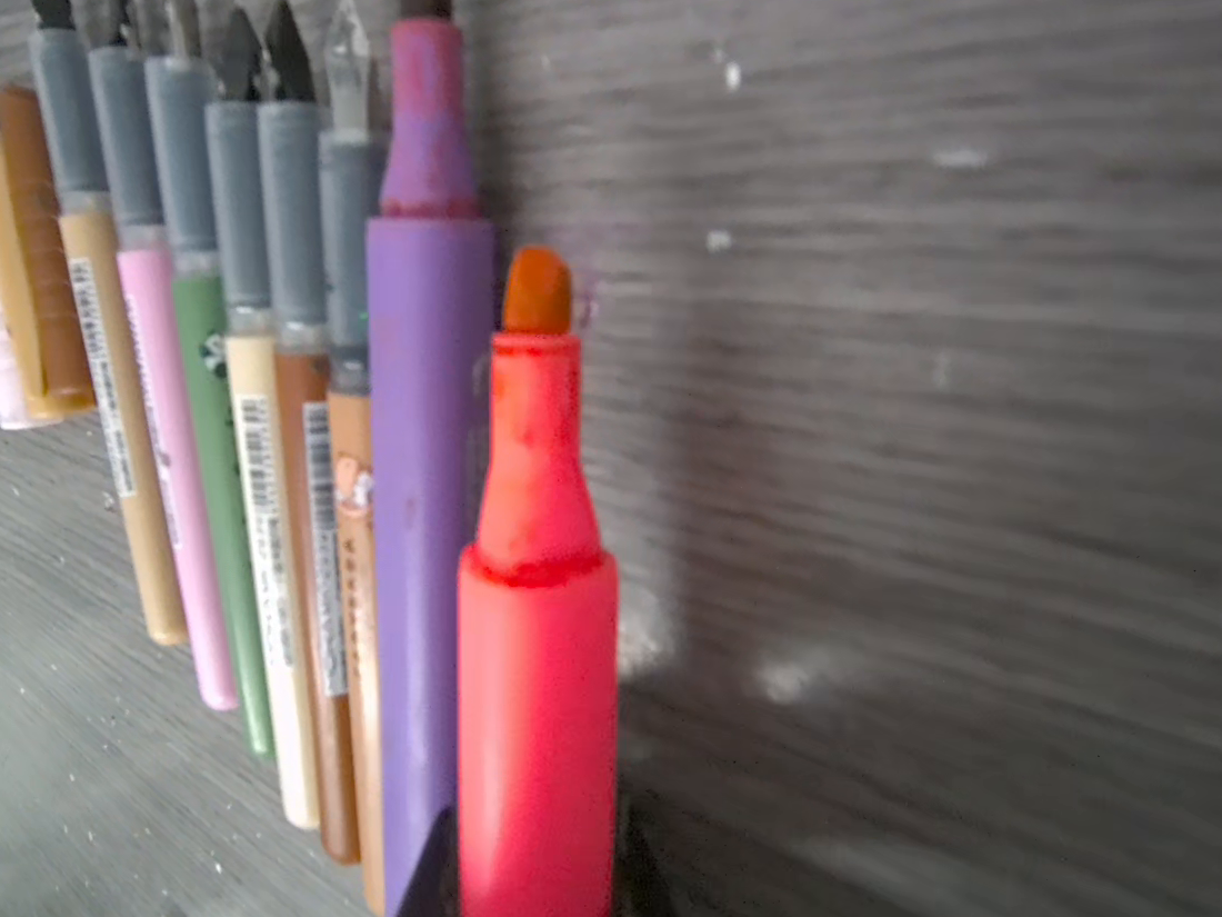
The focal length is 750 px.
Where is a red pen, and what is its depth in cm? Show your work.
Location: (539, 574)
Edges: (459, 663), (615, 663)
Apparent size = 615 - 459 = 156 px
Physical size ≈ 1.5 cm
Depth = focal length · physical size / apparent size = 750 · 1.5 / 156 = 7.2 cm
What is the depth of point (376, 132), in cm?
9.4
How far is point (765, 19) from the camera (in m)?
0.067
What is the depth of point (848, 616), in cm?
7.3
